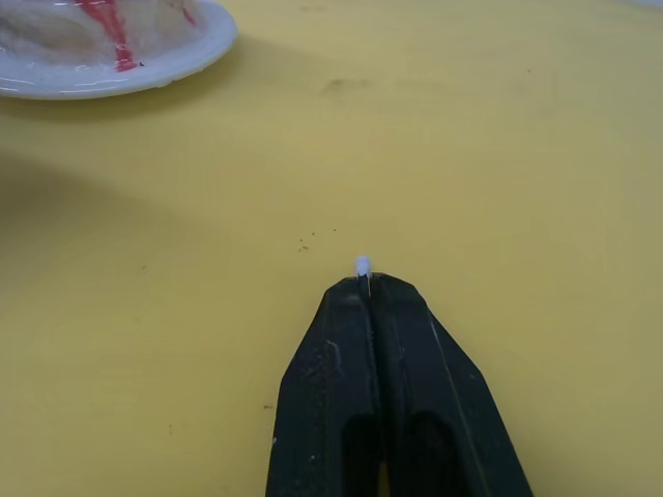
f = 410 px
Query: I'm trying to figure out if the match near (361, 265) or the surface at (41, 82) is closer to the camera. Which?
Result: The match near (361, 265)
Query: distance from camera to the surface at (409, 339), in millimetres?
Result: About 70 mm
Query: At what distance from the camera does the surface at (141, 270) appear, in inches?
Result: About 4 in
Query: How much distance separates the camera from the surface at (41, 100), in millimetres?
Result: About 170 mm
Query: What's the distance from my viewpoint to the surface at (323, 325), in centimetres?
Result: About 7 cm
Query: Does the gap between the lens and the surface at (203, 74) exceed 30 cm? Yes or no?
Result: No
